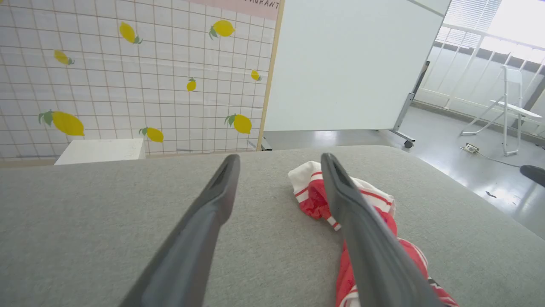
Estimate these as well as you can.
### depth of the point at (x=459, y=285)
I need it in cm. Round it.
About 22 cm.

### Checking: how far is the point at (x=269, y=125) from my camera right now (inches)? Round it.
About 46 in.

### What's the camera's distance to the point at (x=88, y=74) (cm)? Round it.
About 61 cm.

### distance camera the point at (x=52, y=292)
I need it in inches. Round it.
About 6 in.

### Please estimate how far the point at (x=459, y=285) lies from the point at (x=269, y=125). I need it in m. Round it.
About 1.01 m.

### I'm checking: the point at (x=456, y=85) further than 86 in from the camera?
Yes.

